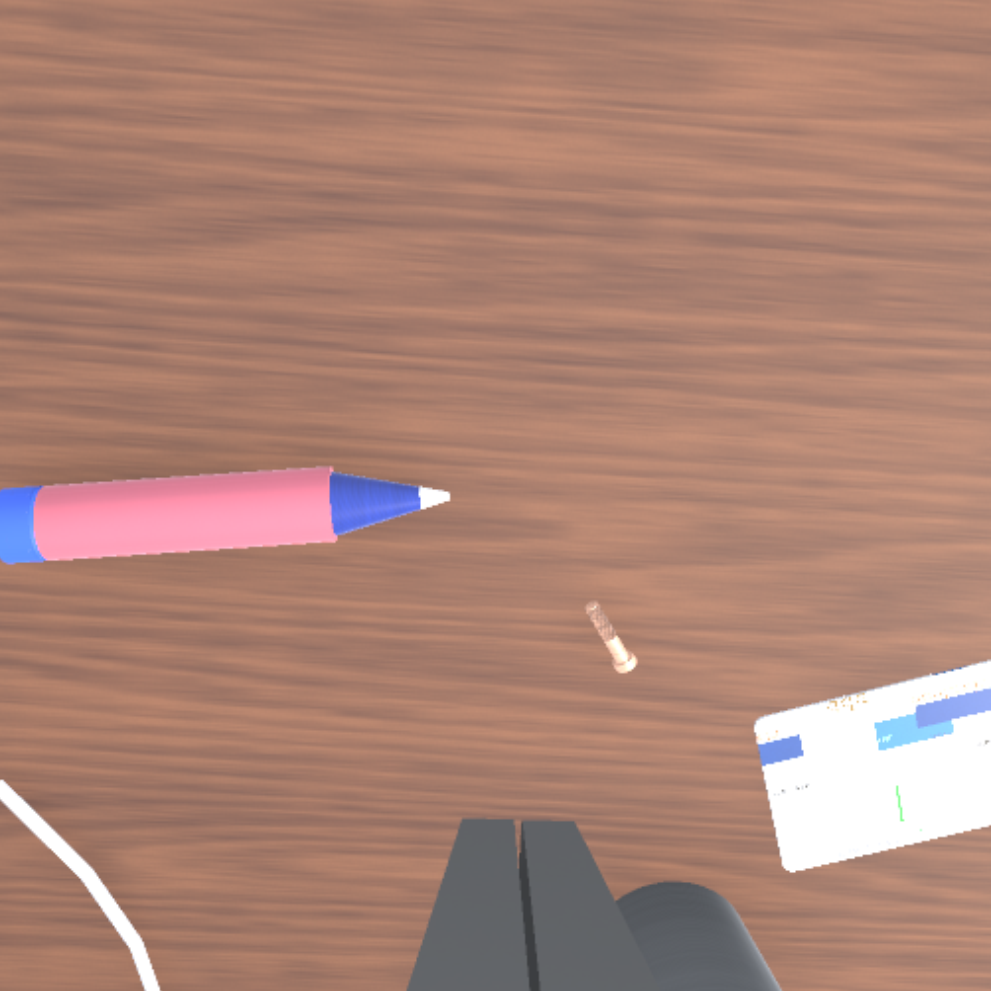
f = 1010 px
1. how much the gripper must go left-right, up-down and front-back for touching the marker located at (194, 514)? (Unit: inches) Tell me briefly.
Looks like 2.8 inches left, 0.3 inches up and 4.4 inches forward.
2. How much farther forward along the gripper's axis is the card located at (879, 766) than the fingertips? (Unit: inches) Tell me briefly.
5.4 inches along the approach axis.
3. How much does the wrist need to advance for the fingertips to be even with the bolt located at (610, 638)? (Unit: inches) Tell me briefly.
About 5.1 inches along the axis.
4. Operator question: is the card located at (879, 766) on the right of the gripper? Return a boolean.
True
